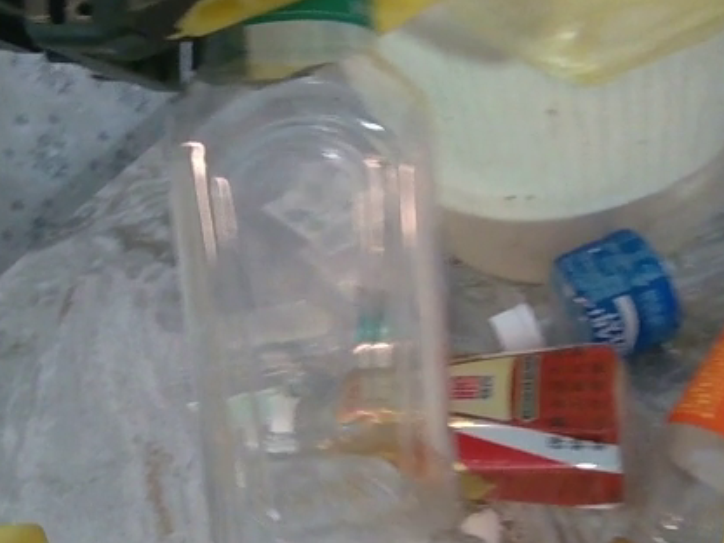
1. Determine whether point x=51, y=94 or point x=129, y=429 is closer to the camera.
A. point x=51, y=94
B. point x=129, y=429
B. point x=129, y=429
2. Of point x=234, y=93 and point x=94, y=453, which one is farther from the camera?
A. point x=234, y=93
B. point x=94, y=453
B. point x=94, y=453
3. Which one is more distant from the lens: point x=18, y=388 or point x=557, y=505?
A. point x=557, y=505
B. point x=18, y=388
B. point x=18, y=388
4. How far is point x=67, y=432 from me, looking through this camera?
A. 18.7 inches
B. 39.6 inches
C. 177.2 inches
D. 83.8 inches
A. 18.7 inches
